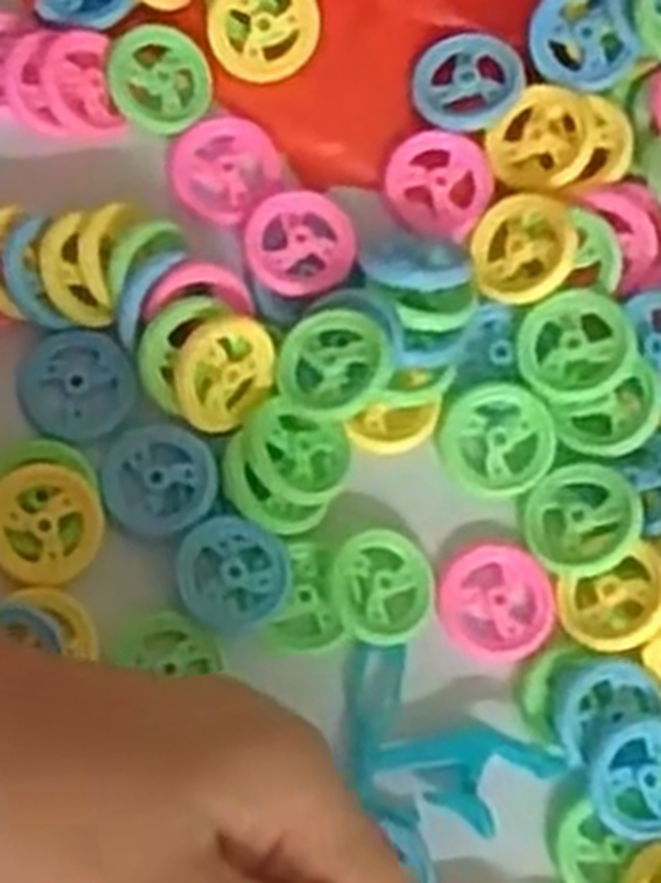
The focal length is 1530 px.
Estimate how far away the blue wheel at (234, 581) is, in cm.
38.0
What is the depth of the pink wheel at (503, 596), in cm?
38.6
